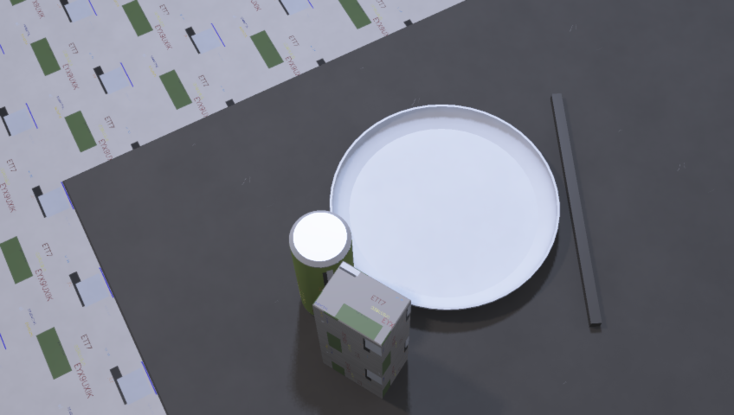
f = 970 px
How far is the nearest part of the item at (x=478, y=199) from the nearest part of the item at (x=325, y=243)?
4 millimeters
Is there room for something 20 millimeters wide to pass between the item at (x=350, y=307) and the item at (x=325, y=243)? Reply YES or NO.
NO
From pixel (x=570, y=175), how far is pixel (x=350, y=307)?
324 millimeters
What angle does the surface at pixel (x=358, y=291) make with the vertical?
90°
